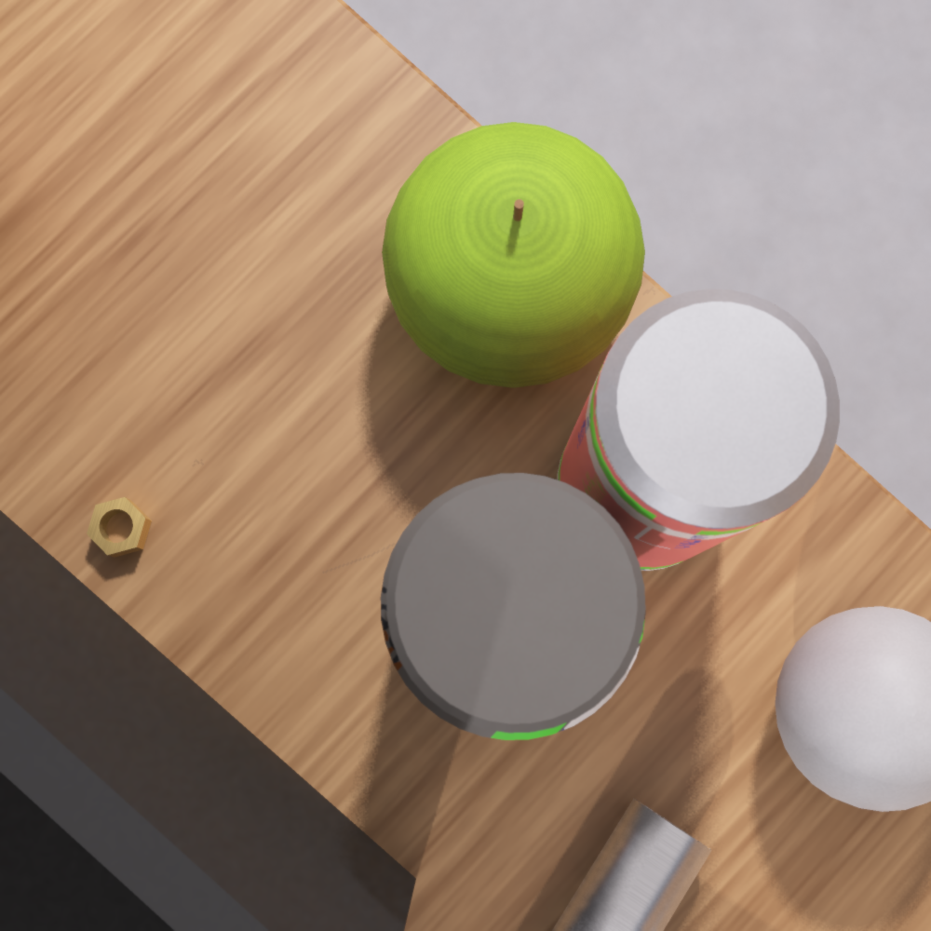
Operator: How much jaw opening does the nut require in cm? Format: JSON
Robot: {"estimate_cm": 1.8}
Operator: How far is the nut from where the picture was taken in cm? Format: JSON
Robot: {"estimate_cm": 41.0}
Operator: what depth is the can at
Give it in cm. Format: JSON
Robot: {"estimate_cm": 28.4}
